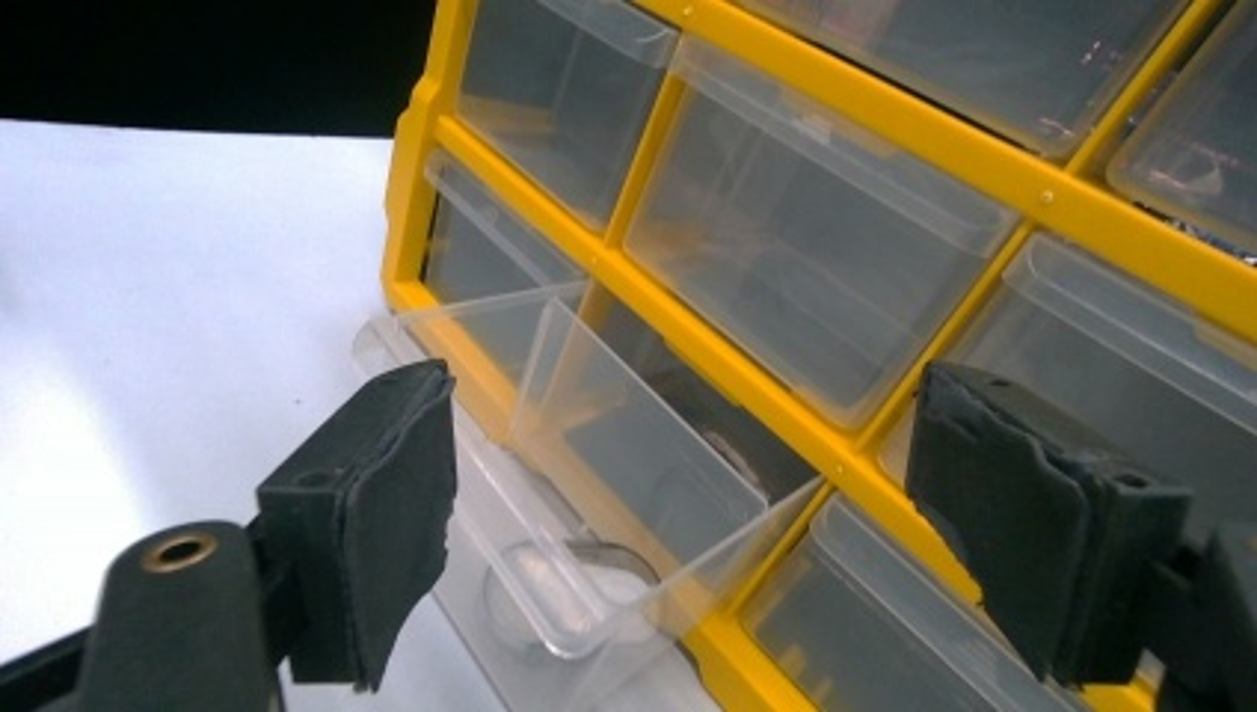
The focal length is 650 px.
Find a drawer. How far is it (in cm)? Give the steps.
Location: (810, 235)
Edge pixels: (733, 339), (851, 126)
Size in pixels = sqrt((851 - 733)^2 + (339 - 126)^2) = 244 px
Physical size ≈ 7.9 cm
Distance from the camera = focal length * physical size / size in pixels = 650 * 7.9 / 244 = 21.0 cm
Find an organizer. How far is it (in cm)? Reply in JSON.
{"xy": [1184, 164], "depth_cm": 14.4}
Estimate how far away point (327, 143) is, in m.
0.506
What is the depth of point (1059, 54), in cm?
15.5
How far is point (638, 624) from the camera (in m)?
0.173
